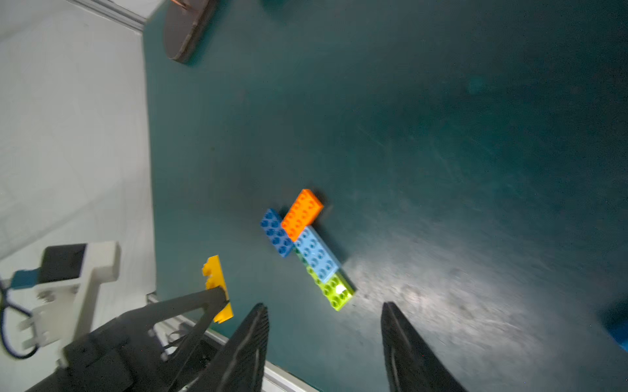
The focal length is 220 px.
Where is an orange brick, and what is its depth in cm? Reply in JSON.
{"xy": [306, 208], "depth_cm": 29.3}
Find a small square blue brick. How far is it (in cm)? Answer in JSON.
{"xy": [271, 222], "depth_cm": 32.5}
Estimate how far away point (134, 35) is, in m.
0.61
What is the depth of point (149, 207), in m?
0.66
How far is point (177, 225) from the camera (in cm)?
53.4
